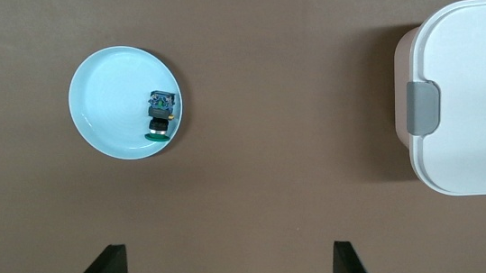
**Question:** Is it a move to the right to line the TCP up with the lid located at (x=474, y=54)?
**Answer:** Yes.

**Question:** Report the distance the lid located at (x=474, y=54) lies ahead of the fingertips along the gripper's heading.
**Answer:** Roughly 0.244 m.

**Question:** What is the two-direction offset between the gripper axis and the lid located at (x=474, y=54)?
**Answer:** 0.262 m right / 0.114 m up.

